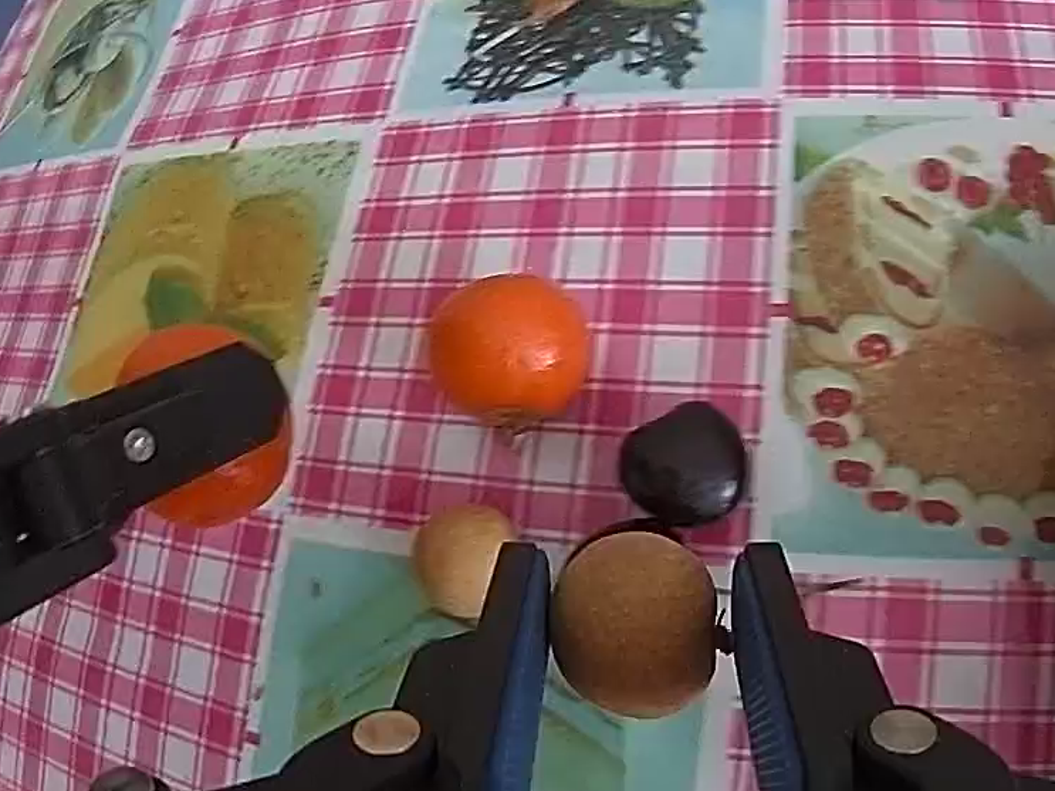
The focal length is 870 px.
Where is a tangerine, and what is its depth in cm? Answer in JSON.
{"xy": [511, 334], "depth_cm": 18.5}
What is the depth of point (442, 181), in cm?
24.4
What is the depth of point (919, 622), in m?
0.171
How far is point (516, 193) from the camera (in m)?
0.236
